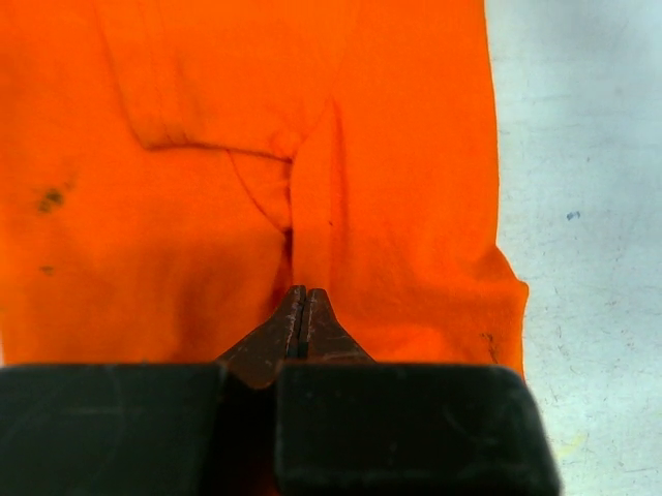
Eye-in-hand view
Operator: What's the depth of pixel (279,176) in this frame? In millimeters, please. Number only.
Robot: 161
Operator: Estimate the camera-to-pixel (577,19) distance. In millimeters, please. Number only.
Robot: 187
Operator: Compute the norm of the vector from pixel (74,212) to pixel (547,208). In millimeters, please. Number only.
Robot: 198
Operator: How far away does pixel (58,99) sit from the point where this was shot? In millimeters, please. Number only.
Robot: 152
